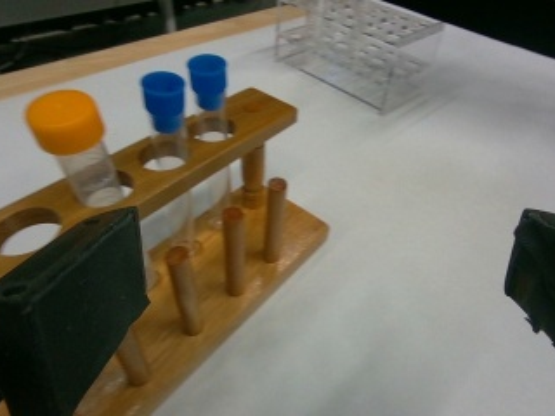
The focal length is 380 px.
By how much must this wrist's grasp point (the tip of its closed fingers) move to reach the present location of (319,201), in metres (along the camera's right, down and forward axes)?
(0.018, -0.012, 0.165)

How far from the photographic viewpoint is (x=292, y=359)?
0.633 ft

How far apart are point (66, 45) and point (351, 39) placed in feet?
6.250

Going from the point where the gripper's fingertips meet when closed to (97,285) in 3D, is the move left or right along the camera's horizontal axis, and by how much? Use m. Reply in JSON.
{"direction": "left", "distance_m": 0.046}

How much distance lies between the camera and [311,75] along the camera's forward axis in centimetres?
41.8

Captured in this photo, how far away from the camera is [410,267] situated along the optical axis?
0.782 feet

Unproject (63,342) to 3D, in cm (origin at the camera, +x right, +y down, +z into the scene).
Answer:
(-3.5, 2.2, 6.2)

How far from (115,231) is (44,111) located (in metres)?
0.067

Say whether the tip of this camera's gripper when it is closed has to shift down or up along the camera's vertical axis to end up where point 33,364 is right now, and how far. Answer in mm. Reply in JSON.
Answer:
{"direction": "down", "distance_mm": 16}

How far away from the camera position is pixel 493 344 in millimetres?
202

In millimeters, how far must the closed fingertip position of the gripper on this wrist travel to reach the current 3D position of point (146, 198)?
75

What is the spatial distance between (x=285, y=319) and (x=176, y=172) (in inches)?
4.02

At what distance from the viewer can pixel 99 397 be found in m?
0.158

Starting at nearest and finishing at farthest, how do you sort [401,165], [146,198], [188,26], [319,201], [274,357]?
[146,198]
[274,357]
[319,201]
[401,165]
[188,26]

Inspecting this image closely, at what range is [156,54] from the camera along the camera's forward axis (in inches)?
19.05

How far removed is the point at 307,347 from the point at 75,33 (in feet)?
7.230

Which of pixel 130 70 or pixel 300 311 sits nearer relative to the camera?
pixel 300 311

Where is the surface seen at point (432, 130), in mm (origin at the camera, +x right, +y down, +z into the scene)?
(149, -74, 356)

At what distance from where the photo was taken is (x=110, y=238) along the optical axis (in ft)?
0.243

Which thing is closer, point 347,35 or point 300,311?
point 300,311

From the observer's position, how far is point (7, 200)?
0.263 metres

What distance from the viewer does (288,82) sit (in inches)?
16.05

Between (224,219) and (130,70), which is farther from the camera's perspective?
(130,70)

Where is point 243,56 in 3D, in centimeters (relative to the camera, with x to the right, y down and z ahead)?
(-4.0, -18.0, 44.8)

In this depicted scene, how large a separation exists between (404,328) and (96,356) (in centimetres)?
17.7

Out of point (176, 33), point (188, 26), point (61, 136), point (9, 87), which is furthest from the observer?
point (188, 26)

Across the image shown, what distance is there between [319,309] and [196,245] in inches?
3.14
